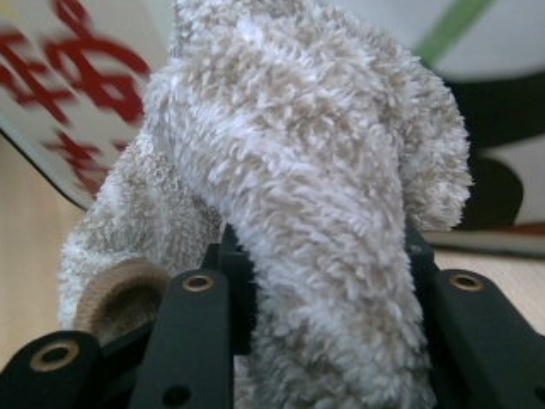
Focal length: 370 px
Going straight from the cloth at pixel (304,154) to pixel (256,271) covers 2.6 cm.
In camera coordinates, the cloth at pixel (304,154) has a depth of 7.6 cm.
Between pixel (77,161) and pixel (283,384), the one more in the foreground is pixel (283,384).
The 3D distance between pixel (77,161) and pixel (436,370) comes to 20.5 cm.
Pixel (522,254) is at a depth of 15.6 cm.
